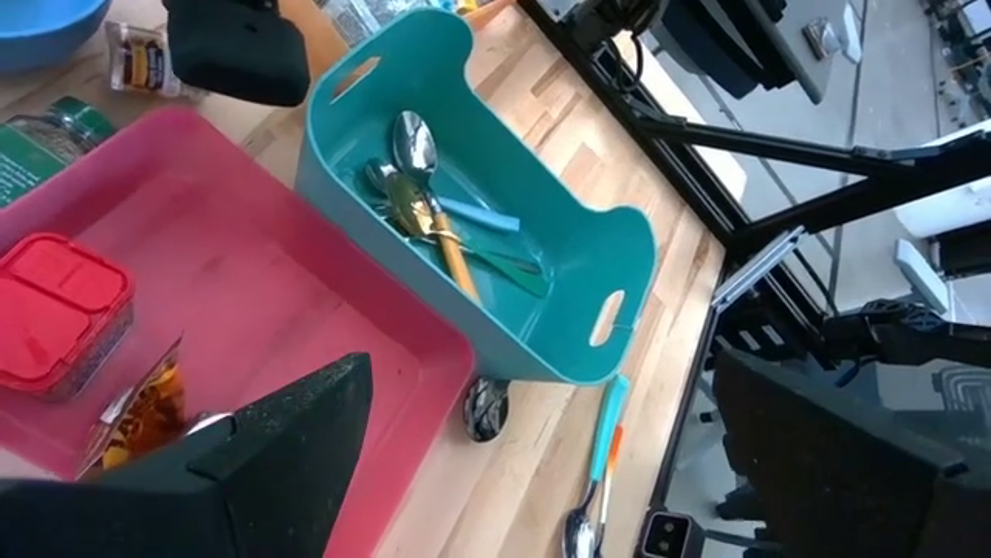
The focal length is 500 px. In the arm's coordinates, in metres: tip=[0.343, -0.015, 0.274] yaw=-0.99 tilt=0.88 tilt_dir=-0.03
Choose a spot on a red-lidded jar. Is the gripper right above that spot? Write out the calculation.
Red-lidded jar: pixel (54, 312)
Where the gripper would land: (274, 430)
Offset right in the picture ≈ -0.115 m
Offset up in the picture ≈ 0.044 m
Picture right, in the arm's axes = (cos(yaw), sin(yaw)) = (cos(-0.99), sin(-0.99)) = (0.549, -0.836)
Picture up, in the arm's axes = (-sin(yaw), cos(yaw)) = (0.836, 0.549)
Move = offset right * picture right + offset up * picture up = -0.115 * (0.549, -0.836) + 0.044 * (0.836, 0.549) = (-0.026, 0.120) m
Goal = tip + move = (0.343, -0.015) + (-0.026, 0.120) = (0.317, 0.105) m
Distance to move = sqrt((-0.026)^2 + 0.120^2) = 0.123 m
Lined up (within 0.02 m)? 0.123 >= 0.02, so no
